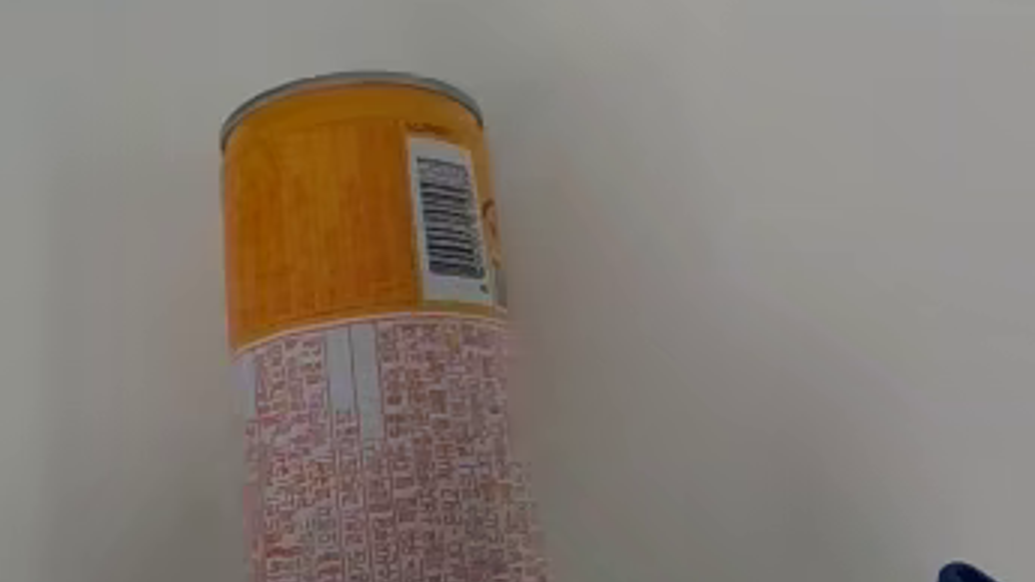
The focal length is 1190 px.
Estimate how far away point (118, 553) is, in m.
0.235
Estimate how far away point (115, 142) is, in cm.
26.5
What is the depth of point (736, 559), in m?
0.231
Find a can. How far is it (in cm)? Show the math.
Pixel: (382, 481)
Edges: (247, 494), (522, 471)
Apparent size = √((522 - 247)² + (494 - 471)²) = 276 px
True size ≈ 4.6 cm
Distance = focal length × true size / apparent size = 1190 × 4.6 / 276 = 19.8 cm
